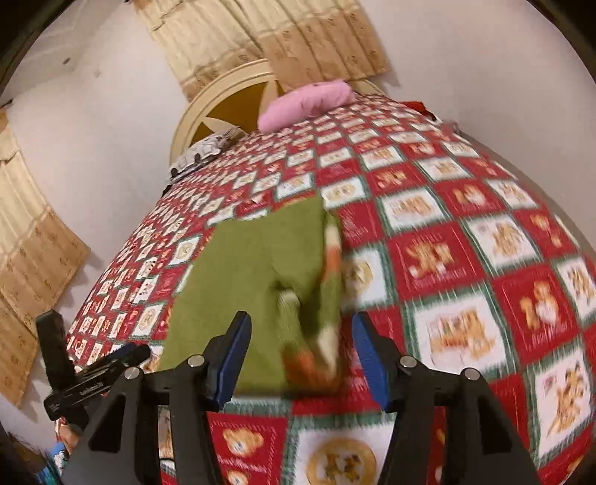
**Estimate the distance from the camera to the cream headboard at pixel <227, 100>. I need it in centimetres. Use a full sentence.**
The cream headboard at pixel <227, 100> appears at a camera distance of 137.4 centimeters.

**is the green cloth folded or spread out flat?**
folded

**How far does the point at <395, 358> lie from the point of view of this shot (centimetres)? Use a full sentence.**
The z-distance from the camera to the point at <395, 358> is 7.7 centimeters.

**How far does the camera sit from the point at <299, 437> (centimetres)? Use a full sentence.**
From where the picture was taken, the point at <299, 437> is about 13.7 centimeters away.

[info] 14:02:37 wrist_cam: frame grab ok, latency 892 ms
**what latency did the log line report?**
892 ms

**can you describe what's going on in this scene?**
a bedroom is seen from above the foot of a bed, with dark gripper fingers reaching in from the bottom edge. the bed has a red and white checked cover with teddy bear pictures, and a green cloth lies on it. pillows sit at the far end, with beige curtains and pale walls behind.

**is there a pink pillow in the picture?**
yes, there's a pink pillow in view.

